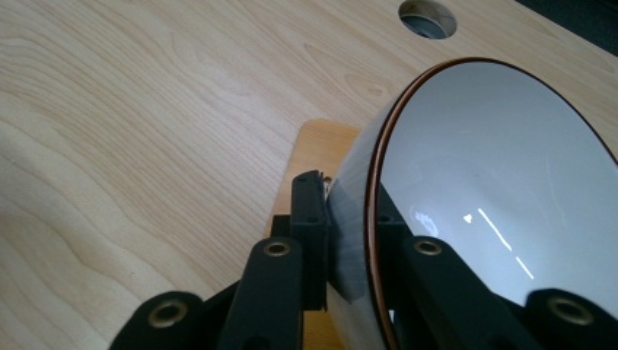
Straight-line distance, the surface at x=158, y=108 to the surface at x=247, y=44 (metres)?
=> I get 0.076 meters.
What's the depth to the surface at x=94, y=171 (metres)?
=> The surface at x=94, y=171 sits about 0.168 meters away.
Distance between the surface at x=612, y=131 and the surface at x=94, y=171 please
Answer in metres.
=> Looks like 0.335 meters.
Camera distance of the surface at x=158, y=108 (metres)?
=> It's 0.189 meters away.
